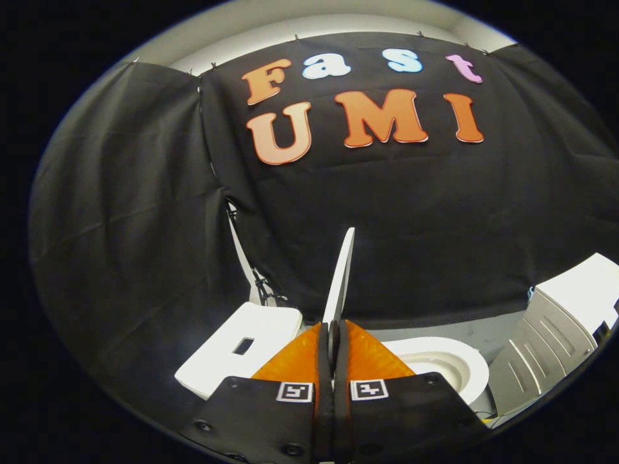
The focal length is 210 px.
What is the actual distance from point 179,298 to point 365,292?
93.6 cm

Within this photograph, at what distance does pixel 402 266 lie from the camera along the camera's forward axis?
96.6 cm

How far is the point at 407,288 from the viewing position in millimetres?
997

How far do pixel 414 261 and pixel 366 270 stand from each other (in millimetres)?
255

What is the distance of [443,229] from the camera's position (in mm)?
850

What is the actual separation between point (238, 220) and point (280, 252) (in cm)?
33.7

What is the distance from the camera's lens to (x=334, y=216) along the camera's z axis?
1005 millimetres

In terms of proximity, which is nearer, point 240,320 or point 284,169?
point 240,320

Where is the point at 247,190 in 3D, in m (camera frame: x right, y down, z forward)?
(-0.349, -0.265, 1.123)

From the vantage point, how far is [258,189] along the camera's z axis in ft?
3.658

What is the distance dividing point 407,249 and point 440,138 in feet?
2.084

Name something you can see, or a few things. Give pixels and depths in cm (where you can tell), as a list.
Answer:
- white tank (243, 345): 43.3 cm
- black cloth wall (430, 225): 86.6 cm
- pale ribbed cabinet (552, 328)
- toilet lid (342, 277)

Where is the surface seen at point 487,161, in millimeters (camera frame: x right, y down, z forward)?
(826, -407, 680)

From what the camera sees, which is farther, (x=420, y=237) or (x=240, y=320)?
(x=420, y=237)

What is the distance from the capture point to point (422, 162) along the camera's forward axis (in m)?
0.786

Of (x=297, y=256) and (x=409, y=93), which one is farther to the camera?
(x=297, y=256)

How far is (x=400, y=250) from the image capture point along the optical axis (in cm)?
94.6

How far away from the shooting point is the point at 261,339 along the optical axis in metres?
0.452
